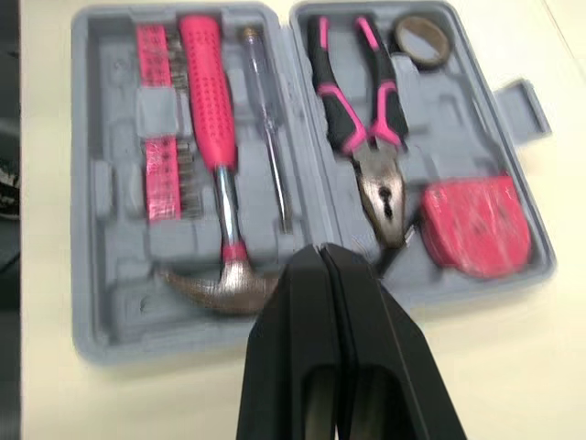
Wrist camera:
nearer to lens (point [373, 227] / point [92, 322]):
Point [92, 322]
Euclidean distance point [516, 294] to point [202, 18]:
249 mm
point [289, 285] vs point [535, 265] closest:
Point [289, 285]
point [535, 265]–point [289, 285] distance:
184 mm
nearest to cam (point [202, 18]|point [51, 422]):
Point [51, 422]
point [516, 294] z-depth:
206 mm
